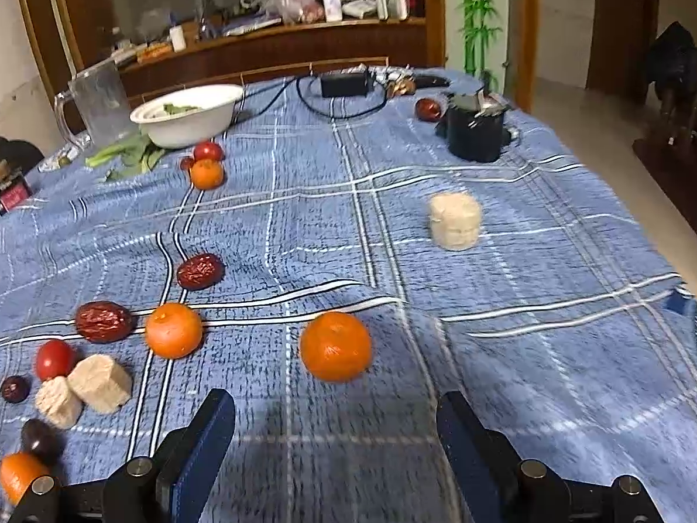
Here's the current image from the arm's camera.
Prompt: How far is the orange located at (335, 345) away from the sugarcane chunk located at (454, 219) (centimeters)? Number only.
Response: 11.3

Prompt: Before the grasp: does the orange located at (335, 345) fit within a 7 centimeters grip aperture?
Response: yes

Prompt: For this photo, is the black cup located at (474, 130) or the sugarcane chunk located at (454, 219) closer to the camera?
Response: sugarcane chunk

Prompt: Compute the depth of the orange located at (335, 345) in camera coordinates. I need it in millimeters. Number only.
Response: 160

